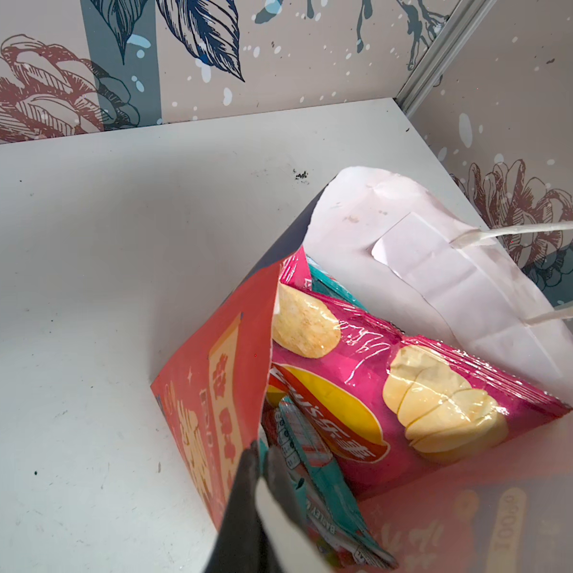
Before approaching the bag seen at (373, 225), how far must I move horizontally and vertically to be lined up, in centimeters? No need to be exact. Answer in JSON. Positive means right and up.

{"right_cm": 8, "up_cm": 2}

